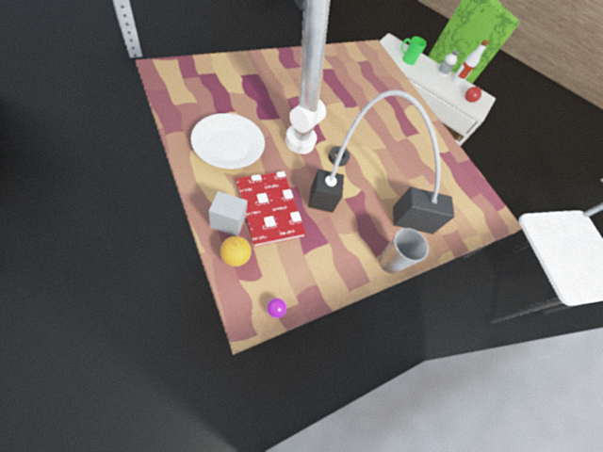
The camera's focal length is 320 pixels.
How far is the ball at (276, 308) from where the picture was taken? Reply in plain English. It's roughly 0.643 metres from the lens.
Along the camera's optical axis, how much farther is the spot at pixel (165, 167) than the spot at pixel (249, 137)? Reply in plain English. Estimated 0.907 metres.
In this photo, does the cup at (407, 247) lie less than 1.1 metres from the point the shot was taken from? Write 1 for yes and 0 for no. 1
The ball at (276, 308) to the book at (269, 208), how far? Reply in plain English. About 0.248 metres, straight-line.
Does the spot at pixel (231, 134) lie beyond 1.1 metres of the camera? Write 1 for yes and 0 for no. 0
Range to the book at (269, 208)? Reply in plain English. The camera is 0.777 metres from the book at (269, 208).
